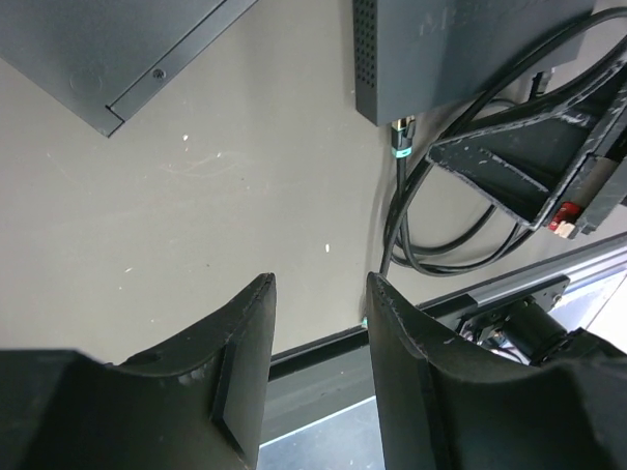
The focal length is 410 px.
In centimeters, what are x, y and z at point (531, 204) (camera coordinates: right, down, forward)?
(12.5, -1.8, 23.0)

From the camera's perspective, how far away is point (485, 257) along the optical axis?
0.441 m

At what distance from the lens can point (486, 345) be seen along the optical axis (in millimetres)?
552

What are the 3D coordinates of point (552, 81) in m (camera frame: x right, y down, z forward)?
(0.188, -0.121, 0.311)

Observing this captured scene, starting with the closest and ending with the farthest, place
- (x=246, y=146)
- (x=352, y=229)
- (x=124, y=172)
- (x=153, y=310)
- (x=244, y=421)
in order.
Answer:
1. (x=244, y=421)
2. (x=124, y=172)
3. (x=246, y=146)
4. (x=153, y=310)
5. (x=352, y=229)

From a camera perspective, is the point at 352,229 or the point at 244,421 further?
the point at 352,229

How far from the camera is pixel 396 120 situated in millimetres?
236

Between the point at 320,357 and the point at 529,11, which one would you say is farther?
the point at 320,357

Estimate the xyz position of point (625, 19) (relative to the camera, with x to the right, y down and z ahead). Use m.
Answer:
(0.239, -0.165, 0.303)

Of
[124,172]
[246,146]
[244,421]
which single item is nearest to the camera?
[244,421]

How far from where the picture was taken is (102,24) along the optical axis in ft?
0.483

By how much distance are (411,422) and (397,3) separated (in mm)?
189

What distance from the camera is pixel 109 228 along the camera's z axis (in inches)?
8.91

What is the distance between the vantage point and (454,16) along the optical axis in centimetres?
20.9

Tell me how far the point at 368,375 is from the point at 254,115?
0.360 meters

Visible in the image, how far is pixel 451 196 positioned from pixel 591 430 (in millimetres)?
333

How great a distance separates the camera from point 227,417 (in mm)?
77

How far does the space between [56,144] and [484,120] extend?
23.0 centimetres

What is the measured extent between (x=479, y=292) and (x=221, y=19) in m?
0.432

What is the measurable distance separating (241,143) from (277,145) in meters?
0.022

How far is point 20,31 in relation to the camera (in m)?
0.139

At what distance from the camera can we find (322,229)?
0.989 feet

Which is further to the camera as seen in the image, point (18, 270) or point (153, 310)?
point (153, 310)
